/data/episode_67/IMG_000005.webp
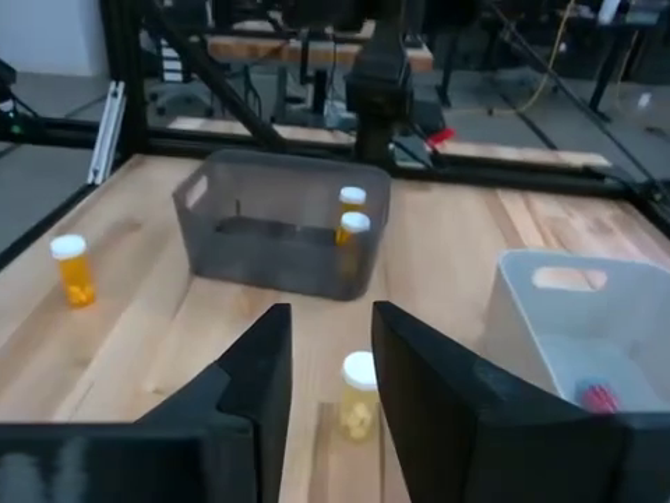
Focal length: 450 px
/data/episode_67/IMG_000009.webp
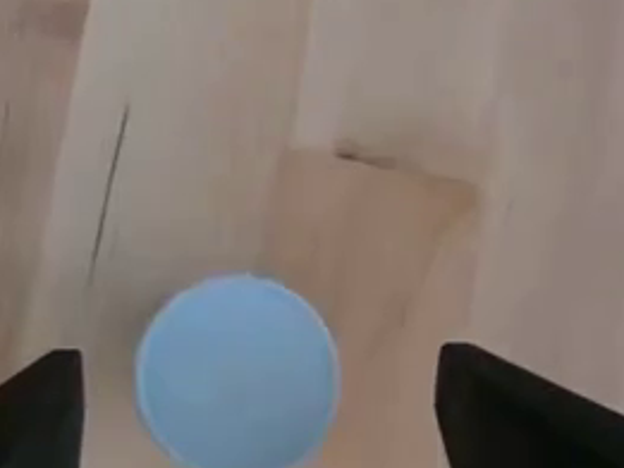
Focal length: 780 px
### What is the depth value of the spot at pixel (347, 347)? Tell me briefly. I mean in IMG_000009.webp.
I'd say 6.2 inches.

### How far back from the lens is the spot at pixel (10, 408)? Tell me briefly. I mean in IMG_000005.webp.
About 11.4 inches.

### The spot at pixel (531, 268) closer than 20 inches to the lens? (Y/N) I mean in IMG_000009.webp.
Y

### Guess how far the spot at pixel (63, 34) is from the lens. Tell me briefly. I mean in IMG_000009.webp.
It's roughly 6.0 inches from the lens.

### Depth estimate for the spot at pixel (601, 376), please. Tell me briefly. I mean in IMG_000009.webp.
The spot at pixel (601, 376) sits about 6.7 inches away.

